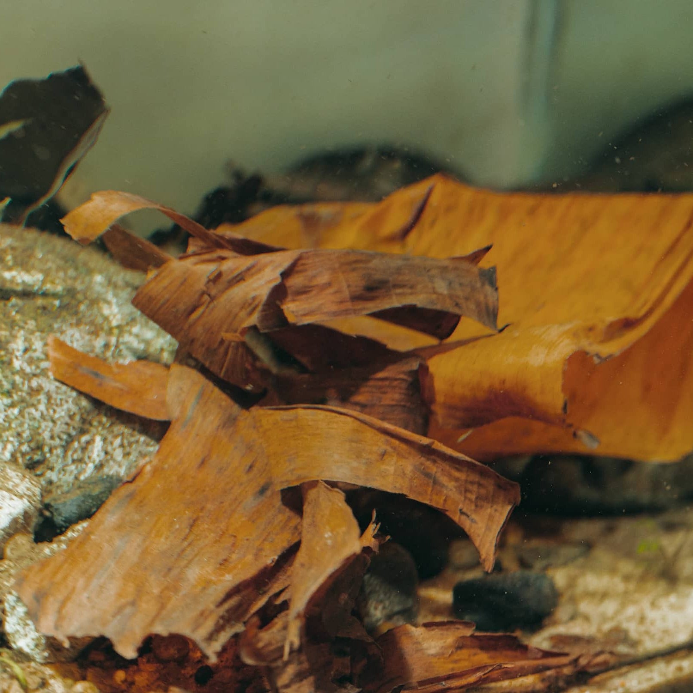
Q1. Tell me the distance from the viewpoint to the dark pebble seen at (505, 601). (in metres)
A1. Maybe 0.242 metres.

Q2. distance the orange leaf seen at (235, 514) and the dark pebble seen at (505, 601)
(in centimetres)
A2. Approximately 8.6 centimetres.

